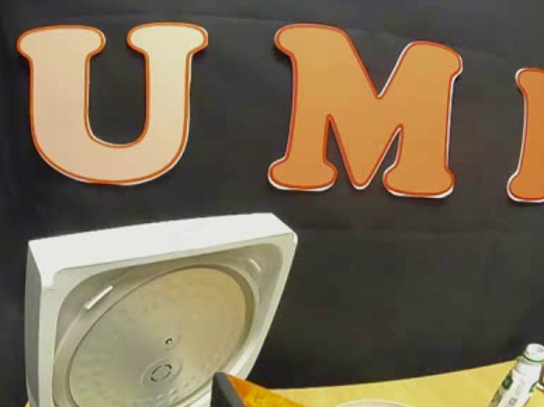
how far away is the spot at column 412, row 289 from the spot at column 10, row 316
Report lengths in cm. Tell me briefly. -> It's about 83.4 centimeters.
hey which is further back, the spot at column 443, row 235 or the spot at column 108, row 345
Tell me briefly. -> The more distant is the spot at column 443, row 235.
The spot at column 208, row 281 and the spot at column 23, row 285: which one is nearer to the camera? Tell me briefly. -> The spot at column 208, row 281 is closer to the camera.
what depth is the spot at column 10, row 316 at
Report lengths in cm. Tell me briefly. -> That's 79.6 centimeters.
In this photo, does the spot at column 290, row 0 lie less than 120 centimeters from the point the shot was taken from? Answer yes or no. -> yes
